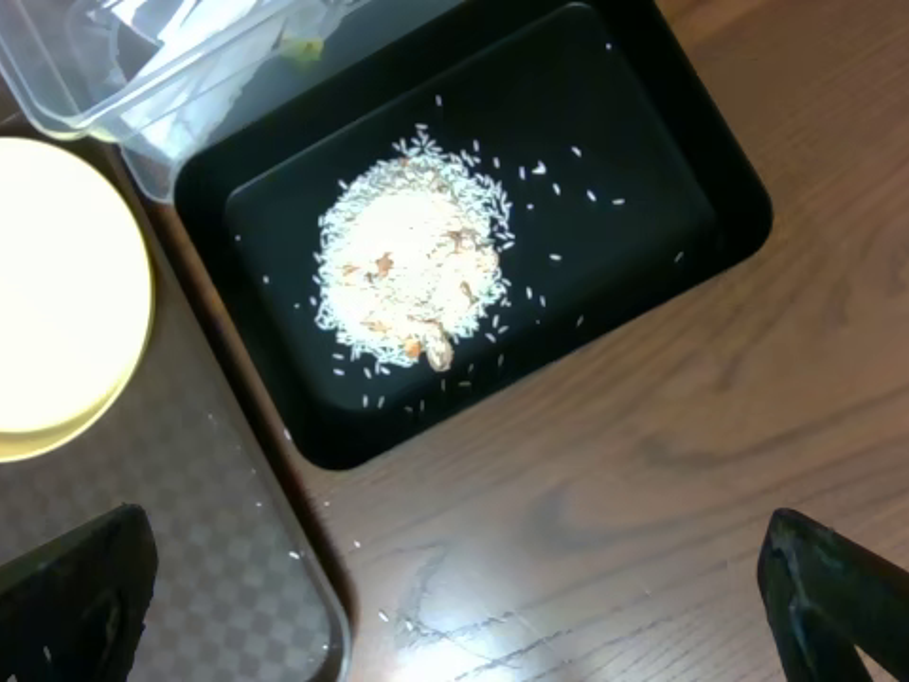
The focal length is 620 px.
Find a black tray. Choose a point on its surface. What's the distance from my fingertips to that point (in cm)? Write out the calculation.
Where the fingertips would meet: pixel (447, 564), depth ≈ 9.5 cm
Black tray: pixel (557, 74), depth ≈ 35.1 cm
Forward = object depth − fingertip depth = 35.1 − 9.5 = 25.6 cm
Right of the fingertips ≈ 6.2 cm
Down from the fingertips ≈ -18.6 cm
Straight-line distance = √(forward² + right² + down²) = √(25.6² + 6.2² + (-18.6)²) = 32.2 cm
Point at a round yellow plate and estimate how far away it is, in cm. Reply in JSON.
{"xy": [2, 273], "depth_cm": 36.8}
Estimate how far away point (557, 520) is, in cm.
34.2
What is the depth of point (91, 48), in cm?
30.3
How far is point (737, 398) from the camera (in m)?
0.338
